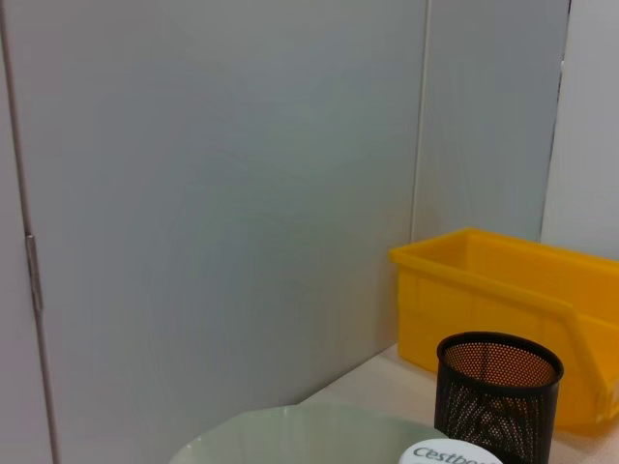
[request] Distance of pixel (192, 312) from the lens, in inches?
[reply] roughly 16.9 inches
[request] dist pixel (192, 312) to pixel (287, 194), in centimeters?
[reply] roughly 12.2 centimeters
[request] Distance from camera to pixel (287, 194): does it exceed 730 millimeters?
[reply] nope
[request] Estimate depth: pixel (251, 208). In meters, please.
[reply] roughly 0.451 meters
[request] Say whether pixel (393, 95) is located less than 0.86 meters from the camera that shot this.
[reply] yep
